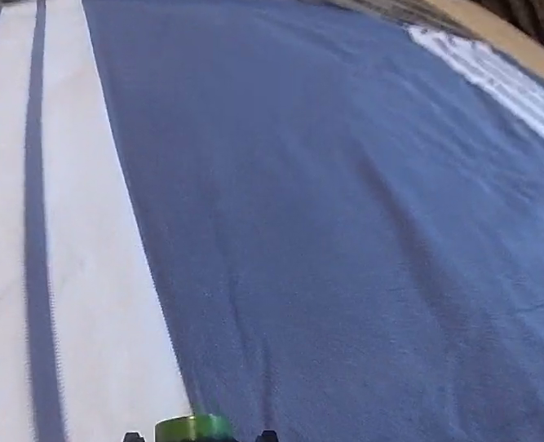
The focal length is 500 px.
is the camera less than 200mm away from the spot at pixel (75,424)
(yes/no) Yes
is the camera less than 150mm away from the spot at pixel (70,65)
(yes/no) No
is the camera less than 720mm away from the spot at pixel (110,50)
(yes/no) Yes
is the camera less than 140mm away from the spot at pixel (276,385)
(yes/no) No
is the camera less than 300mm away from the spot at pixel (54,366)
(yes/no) Yes
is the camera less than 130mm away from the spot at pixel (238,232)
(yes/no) No
